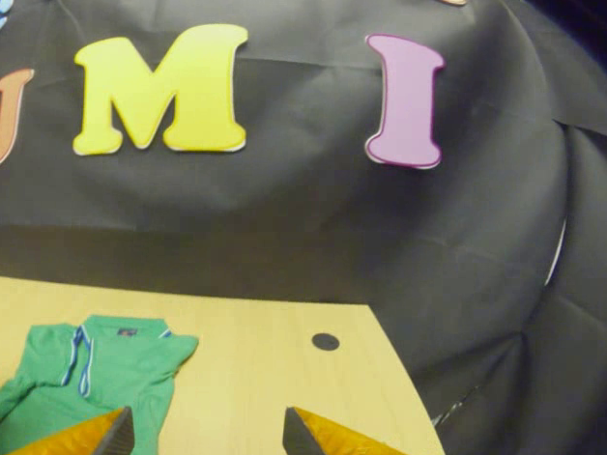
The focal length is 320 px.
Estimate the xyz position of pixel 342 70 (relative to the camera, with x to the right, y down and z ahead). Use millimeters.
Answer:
(97, -335, 510)

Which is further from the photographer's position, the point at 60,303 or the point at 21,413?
the point at 60,303

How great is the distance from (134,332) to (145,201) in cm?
28.9

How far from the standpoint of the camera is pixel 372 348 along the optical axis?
560mm

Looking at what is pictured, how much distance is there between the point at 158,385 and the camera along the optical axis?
1.162ft

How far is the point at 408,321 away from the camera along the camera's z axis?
681mm

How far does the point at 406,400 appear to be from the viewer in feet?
1.371

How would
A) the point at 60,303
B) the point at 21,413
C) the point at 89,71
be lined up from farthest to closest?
the point at 60,303
the point at 89,71
the point at 21,413

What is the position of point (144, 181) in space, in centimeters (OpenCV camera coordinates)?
(-29.1, -11.0, 52.5)

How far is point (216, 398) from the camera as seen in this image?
14.39 inches

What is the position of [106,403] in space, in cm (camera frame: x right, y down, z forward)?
(-25.3, 26.8, 28.9)

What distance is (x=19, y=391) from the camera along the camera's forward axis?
9.01 inches

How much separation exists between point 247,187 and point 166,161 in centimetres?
16.1

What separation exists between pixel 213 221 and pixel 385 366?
1.470 feet

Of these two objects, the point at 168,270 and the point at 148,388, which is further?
the point at 168,270

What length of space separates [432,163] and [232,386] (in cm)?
58.0

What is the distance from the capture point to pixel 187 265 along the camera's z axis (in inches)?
23.92

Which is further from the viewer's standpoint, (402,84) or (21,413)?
(402,84)

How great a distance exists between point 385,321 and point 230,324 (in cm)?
37.5

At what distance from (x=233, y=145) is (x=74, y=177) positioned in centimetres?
33.1

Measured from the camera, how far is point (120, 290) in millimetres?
613

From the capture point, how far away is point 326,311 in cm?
67.8

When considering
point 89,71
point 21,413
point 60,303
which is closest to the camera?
point 21,413
